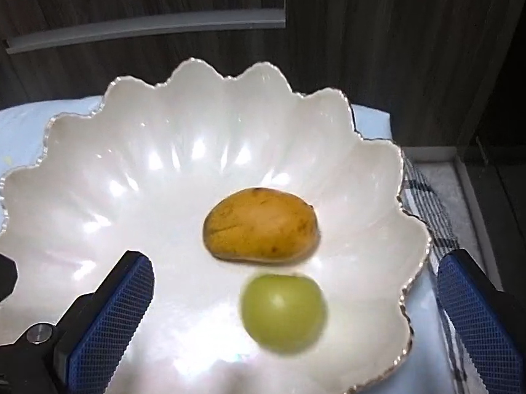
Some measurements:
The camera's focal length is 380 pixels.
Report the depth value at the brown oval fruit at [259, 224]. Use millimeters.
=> approx. 237 millimeters
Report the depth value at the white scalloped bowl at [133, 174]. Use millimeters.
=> approx. 293 millimeters
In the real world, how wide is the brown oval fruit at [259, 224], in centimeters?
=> approx. 4.9 centimeters
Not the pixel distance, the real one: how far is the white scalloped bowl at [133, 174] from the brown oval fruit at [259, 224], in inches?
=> approx. 5.0 inches
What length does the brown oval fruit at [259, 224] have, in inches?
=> approx. 2.9 inches
